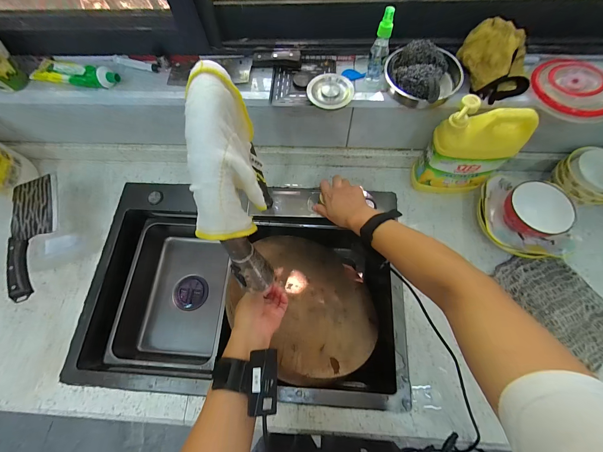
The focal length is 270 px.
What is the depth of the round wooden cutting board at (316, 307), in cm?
63.6
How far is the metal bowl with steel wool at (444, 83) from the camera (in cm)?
49.0
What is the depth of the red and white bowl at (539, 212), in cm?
54.1
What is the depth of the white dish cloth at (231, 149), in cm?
27.8
